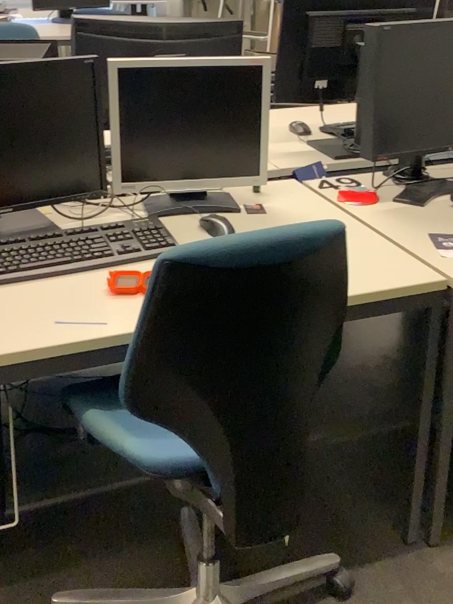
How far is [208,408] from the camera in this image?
1.41 meters

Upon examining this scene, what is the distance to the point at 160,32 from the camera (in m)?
2.72

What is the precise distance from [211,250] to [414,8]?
1840 mm

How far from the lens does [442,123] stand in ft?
7.65

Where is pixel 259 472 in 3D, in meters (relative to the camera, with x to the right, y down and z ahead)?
(0.06, 0.29, 1.46)

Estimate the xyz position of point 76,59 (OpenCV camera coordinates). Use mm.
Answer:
(-373, -603, 2075)

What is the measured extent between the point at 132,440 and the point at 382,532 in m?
0.91

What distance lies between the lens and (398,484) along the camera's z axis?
239 cm

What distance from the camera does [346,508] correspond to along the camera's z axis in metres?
2.29

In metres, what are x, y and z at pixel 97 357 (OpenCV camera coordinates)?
(-0.25, 0.11, 1.67)

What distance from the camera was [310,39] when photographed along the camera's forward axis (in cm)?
272

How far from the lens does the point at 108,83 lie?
2086mm

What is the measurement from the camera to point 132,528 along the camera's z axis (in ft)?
7.27

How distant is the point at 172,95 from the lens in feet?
7.02

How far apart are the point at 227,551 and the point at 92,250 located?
0.77m

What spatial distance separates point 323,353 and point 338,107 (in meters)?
1.66
